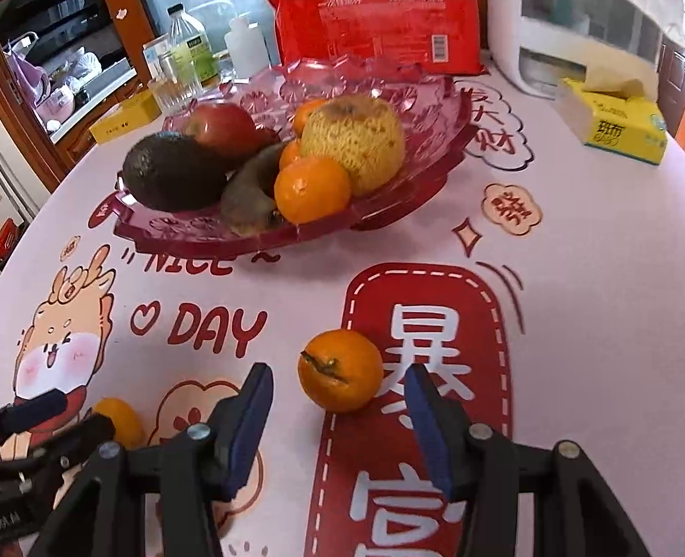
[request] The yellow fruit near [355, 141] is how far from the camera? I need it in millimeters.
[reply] About 163mm.
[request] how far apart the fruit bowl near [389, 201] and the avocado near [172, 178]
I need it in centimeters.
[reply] 13.7cm
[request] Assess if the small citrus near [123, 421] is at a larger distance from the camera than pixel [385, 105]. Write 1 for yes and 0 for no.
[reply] 0
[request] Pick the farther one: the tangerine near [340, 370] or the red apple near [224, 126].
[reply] Farther: the red apple
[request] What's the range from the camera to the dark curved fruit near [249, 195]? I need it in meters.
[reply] Roughly 0.183m from the viewpoint.
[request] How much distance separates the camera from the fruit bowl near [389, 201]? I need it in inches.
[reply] I'd estimate 5.1in.
